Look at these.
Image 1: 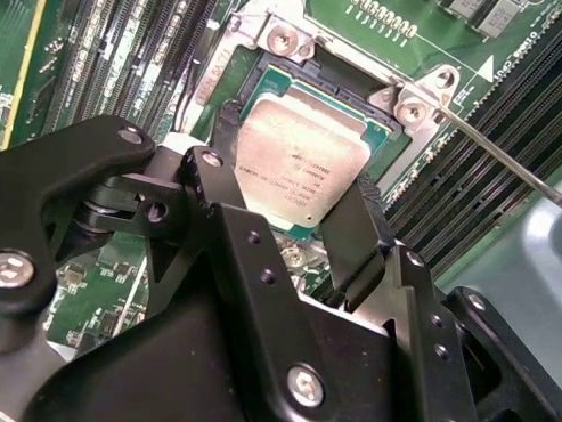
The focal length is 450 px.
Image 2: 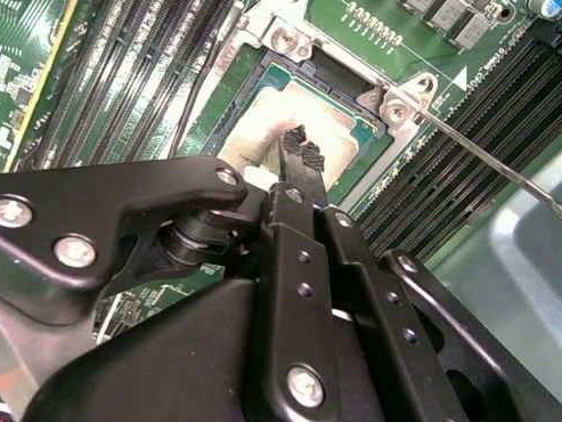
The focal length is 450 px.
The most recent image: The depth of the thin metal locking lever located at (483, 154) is 12.7 cm.
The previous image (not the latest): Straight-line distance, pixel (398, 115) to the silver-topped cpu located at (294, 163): 3.6 cm.
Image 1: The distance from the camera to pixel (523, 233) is 17.4 cm.
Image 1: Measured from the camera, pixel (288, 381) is 6.3 cm away.
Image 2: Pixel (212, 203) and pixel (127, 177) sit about 2.1 cm from each other.
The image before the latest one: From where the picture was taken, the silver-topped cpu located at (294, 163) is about 14.4 cm away.
